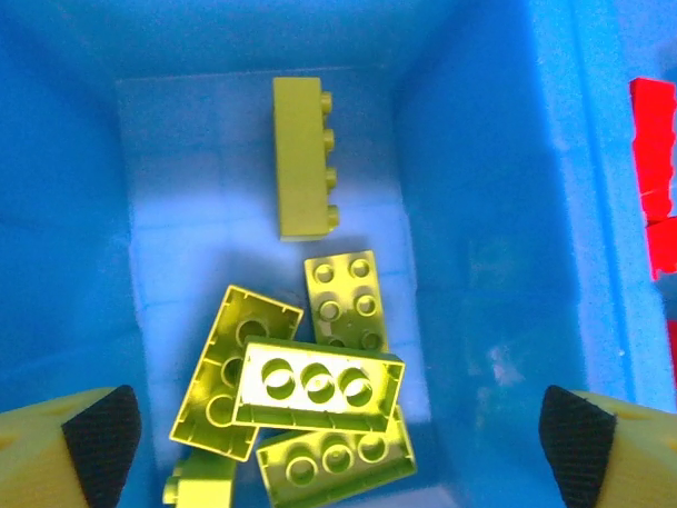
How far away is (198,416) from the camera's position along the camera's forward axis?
0.171 meters

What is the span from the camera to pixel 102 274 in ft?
0.517

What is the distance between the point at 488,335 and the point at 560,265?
0.046m

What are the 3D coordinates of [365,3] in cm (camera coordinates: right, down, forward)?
(1.1, -9.9, 17.0)

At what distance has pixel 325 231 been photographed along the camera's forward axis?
6.71 inches

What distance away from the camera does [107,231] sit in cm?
16.6

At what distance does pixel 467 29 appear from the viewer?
0.133 metres

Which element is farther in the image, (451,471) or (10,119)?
(451,471)

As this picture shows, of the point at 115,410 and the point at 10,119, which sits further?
the point at 10,119

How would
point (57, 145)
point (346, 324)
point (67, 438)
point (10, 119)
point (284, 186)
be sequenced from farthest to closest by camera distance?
point (346, 324) → point (284, 186) → point (57, 145) → point (10, 119) → point (67, 438)

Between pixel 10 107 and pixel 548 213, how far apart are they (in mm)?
145

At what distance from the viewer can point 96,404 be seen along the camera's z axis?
0.260ft

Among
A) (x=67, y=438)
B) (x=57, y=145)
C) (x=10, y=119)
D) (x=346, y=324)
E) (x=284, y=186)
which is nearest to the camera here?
(x=67, y=438)

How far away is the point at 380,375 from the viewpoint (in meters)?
0.174

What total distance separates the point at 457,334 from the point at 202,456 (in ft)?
0.376

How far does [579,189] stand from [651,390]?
0.050 m

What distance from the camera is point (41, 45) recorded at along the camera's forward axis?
0.138 meters

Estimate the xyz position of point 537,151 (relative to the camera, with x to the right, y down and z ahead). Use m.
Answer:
(0.050, -0.026, 0.108)

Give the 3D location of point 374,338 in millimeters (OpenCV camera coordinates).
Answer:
(16, 37, 192)

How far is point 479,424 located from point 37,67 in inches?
7.52

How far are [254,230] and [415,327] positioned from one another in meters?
0.088

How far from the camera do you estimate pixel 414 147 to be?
0.615 ft

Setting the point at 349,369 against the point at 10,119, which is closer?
the point at 10,119
